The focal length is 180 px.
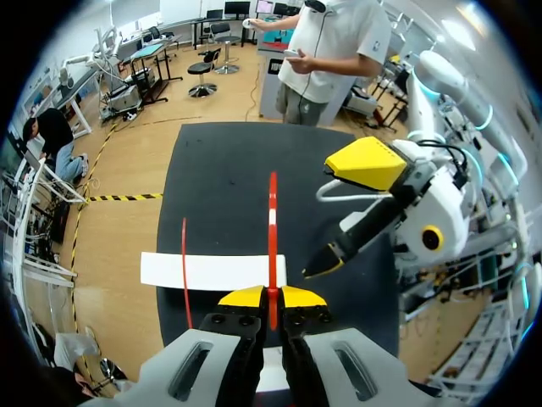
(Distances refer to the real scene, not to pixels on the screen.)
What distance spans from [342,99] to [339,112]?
0.650 meters

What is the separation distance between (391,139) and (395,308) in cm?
249.1

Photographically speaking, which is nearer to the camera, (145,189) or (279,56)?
(279,56)

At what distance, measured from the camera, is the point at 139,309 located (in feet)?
2.770

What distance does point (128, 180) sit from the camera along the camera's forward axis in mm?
1181

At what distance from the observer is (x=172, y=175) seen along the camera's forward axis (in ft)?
1.483

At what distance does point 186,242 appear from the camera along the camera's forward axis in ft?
1.296

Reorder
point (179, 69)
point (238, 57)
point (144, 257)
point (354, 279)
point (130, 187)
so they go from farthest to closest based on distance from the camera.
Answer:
point (238, 57), point (179, 69), point (130, 187), point (354, 279), point (144, 257)

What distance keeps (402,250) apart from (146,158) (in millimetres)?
2248

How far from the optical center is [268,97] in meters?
1.442

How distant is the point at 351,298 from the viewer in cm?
40.9

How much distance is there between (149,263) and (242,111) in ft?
6.017

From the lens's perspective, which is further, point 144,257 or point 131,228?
point 131,228

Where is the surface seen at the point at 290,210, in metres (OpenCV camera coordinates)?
(0.040, 0.003, 0.476)

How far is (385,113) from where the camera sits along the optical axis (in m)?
2.305

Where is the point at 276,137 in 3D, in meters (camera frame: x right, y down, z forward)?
(0.005, -0.240, 0.569)

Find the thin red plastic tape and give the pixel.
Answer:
(271, 212)

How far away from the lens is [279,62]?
3.504ft
